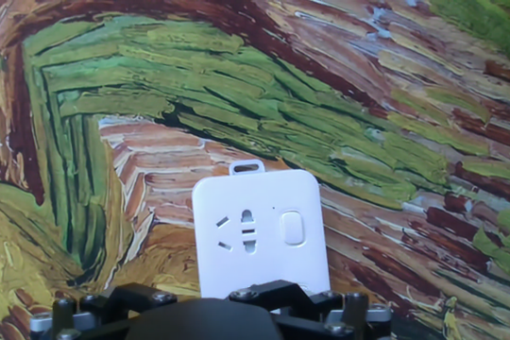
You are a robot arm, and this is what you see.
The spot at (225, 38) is 0.0 in above the table.
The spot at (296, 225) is 1.2 in above the table.
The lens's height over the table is 10.4 in.
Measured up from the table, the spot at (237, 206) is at 1.2 in.
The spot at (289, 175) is 1.1 in above the table.
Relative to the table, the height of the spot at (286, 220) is 1.2 in.
